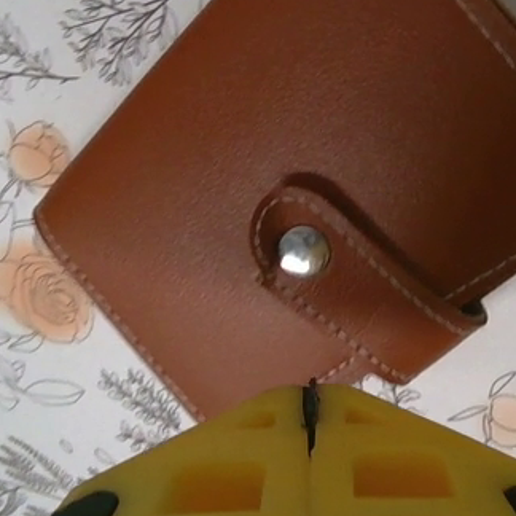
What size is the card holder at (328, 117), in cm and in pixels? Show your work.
Actual size ≈ 7.7 cm
Opposite edges: (185, 32), (464, 336)
Size in the image = √((464 - 185)² + (336 - 32)²) = 413 px
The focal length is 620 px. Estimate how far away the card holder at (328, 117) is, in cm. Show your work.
Depth = focal length · actual size / size in the image = 620 · 7.7 / 413 = 11.6 cm
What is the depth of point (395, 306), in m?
0.114
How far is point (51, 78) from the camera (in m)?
0.148
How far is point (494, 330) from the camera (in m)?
0.131
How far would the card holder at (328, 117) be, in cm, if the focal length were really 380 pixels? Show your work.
Depth = focal length · actual size / size in the image = 380 · 7.7 / 413 = 7.1 cm
